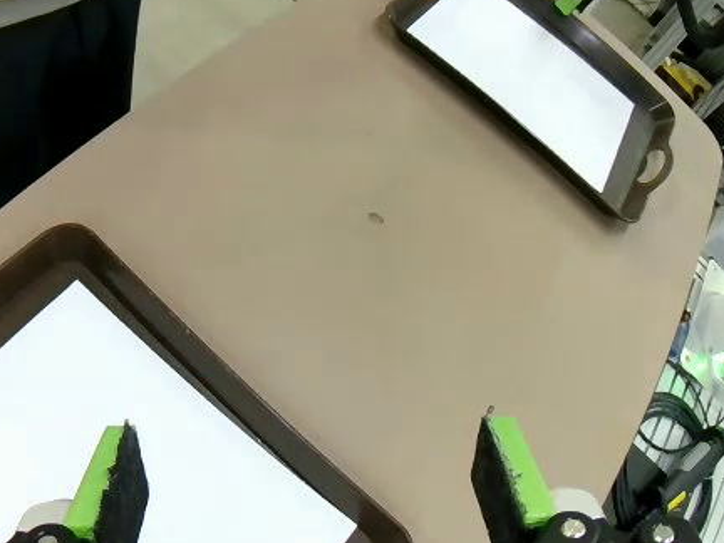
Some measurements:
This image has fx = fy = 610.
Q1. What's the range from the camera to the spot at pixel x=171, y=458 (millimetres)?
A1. about 423 mm

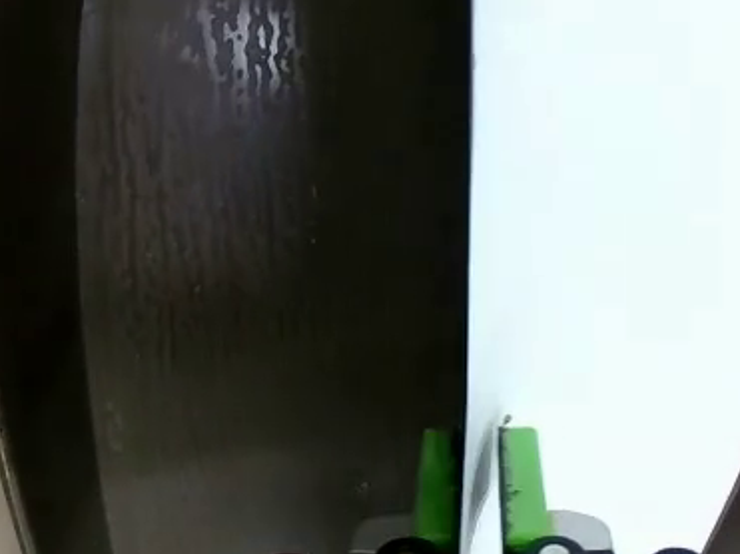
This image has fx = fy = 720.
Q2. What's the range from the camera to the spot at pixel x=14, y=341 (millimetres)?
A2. about 118 mm

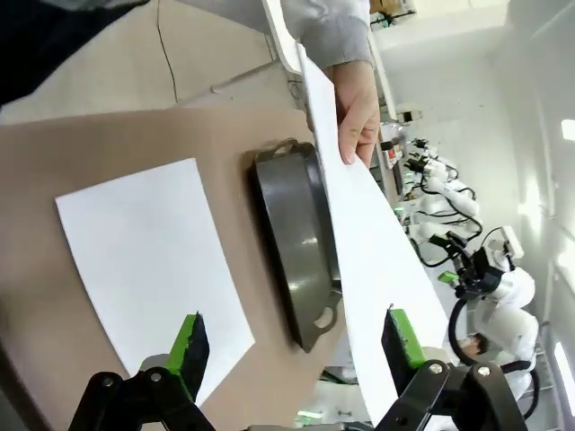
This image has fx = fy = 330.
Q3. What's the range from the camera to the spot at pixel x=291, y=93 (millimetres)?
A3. about 2993 mm

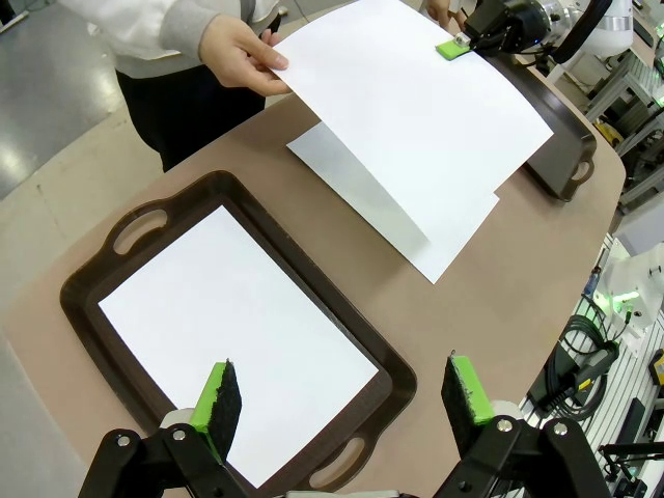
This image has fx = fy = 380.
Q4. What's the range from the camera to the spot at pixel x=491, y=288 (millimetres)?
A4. about 528 mm

